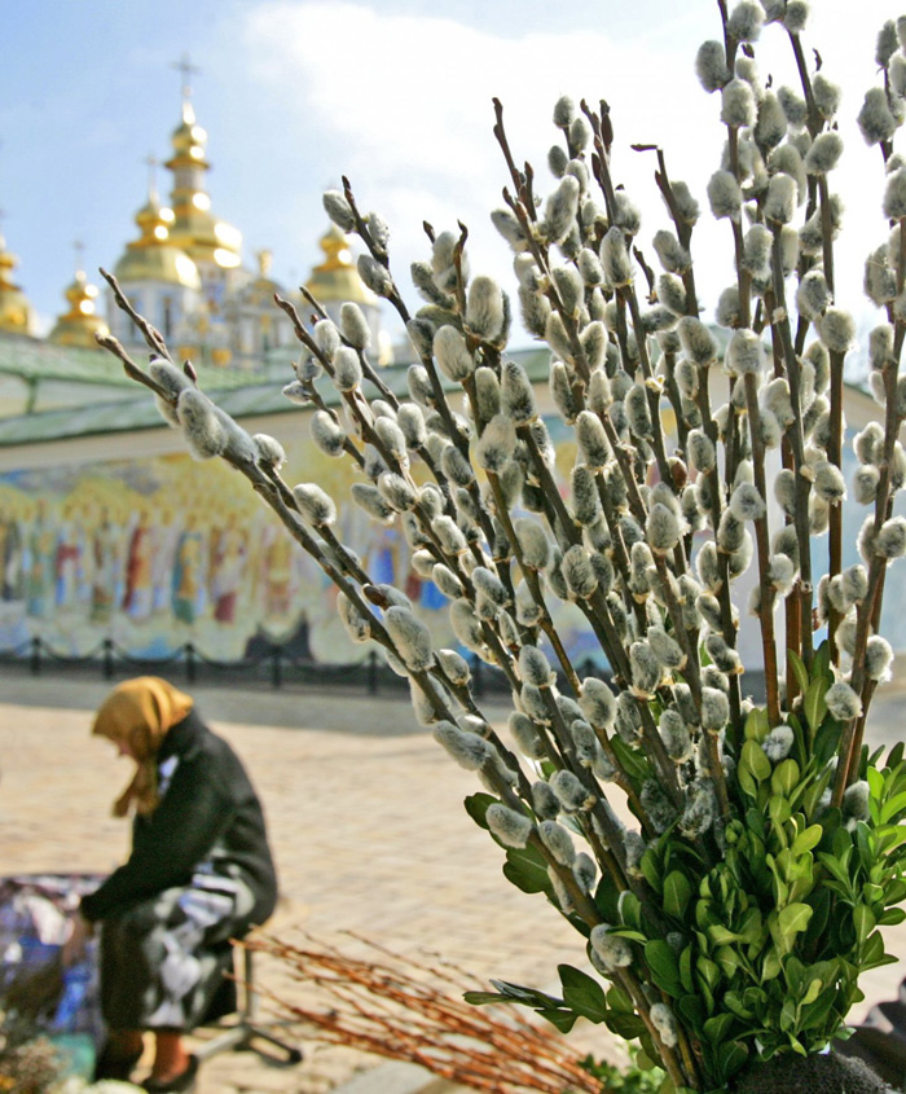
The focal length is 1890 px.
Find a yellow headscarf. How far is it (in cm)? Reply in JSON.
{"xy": [141, 732], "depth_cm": 490.2}
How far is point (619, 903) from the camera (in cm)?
255.3
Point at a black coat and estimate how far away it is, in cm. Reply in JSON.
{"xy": [193, 829], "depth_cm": 493.0}
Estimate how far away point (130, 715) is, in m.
4.89
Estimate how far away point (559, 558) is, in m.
2.55
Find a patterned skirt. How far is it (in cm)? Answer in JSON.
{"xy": [171, 954], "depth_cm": 482.6}
